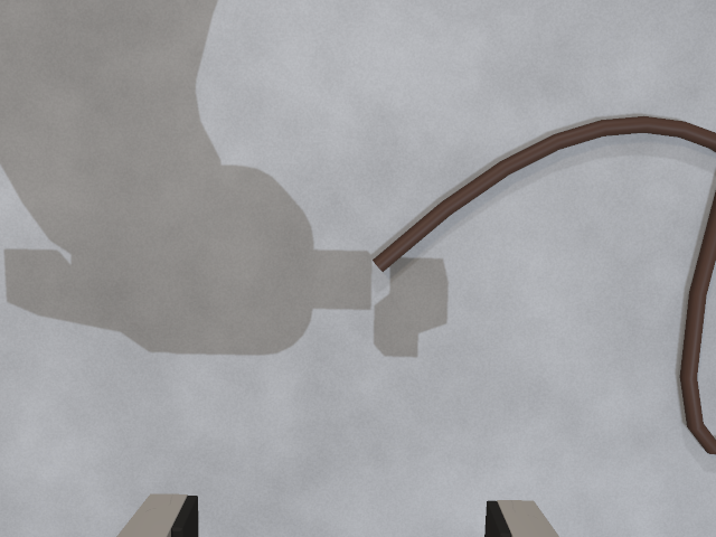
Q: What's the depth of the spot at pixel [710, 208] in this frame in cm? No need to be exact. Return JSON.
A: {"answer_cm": 22}
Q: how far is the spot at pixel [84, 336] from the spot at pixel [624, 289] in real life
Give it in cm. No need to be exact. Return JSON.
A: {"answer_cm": 19}
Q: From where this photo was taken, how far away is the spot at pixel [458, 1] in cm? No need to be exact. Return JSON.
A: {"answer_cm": 21}
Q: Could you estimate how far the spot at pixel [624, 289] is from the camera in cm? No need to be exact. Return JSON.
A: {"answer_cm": 22}
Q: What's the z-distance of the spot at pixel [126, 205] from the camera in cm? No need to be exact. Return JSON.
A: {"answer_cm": 21}
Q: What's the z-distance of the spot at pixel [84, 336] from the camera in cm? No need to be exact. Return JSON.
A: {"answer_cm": 22}
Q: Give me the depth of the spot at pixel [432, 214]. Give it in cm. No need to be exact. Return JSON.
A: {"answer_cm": 21}
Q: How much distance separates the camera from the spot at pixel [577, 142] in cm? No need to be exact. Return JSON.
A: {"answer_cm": 21}
